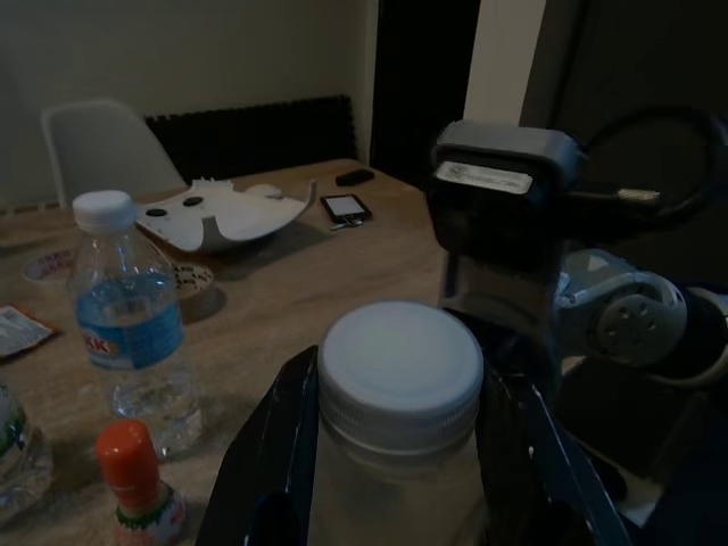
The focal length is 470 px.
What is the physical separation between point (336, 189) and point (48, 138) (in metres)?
0.595

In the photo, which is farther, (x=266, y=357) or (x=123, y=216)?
(x=266, y=357)

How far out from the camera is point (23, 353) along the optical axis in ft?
1.384

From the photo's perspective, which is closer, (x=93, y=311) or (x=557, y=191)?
(x=557, y=191)

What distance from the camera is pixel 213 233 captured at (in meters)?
0.564

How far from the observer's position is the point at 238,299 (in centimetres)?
50.5

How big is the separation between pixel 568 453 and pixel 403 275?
524mm

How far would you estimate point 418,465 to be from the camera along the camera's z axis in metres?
0.089

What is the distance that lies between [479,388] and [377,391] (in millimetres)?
21

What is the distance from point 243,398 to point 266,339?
0.261 ft

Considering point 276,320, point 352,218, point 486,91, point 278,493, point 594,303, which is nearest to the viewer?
point 278,493

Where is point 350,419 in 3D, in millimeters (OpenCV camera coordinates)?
(-3, 29, 87)

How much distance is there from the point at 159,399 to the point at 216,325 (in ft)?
0.475

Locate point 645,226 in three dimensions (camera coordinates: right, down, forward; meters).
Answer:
(0.090, -0.013, 0.144)

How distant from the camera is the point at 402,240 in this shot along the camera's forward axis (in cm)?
68.4

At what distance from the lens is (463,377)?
90 mm

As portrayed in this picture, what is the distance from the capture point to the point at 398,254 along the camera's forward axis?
647 millimetres

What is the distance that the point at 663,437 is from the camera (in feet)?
3.031

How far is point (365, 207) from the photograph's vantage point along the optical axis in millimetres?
764

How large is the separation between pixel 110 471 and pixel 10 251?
51.3cm

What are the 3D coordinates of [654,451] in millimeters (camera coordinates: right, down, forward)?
(594, 377, 920)

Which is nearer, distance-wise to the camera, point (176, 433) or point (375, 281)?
point (176, 433)

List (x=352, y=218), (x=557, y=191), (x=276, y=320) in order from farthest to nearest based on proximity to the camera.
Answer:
(x=352, y=218) > (x=276, y=320) > (x=557, y=191)
